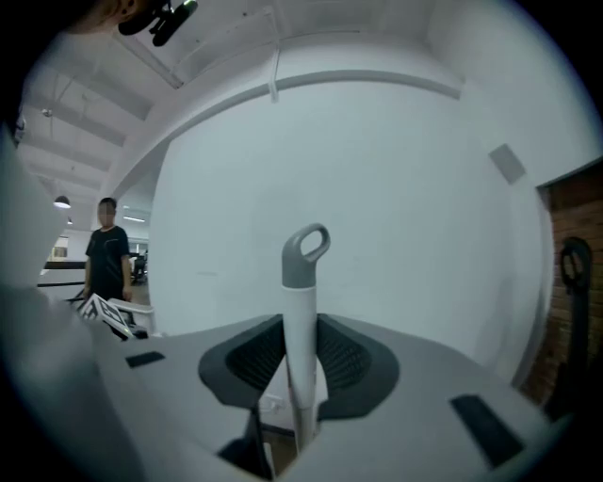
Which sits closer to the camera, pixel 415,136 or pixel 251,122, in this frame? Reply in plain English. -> Pixel 415,136, I think.
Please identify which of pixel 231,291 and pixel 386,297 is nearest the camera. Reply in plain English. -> Pixel 386,297.
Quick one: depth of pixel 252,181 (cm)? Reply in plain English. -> 55.0 cm, roughly.
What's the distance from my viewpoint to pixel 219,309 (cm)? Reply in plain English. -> Its depth is about 55.1 cm.
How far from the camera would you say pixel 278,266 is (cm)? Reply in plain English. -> It's 51.4 cm away.
